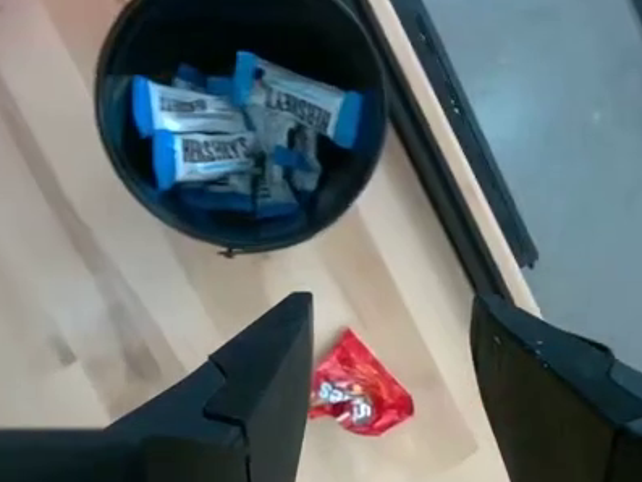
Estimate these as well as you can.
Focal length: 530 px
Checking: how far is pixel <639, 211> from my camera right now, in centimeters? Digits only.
134.5
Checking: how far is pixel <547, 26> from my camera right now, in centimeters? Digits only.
131.2
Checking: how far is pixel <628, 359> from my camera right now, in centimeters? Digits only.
133.2
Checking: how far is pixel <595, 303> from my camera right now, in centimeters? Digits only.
132.0
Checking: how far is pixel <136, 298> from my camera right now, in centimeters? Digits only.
37.0
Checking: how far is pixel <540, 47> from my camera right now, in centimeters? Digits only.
130.7
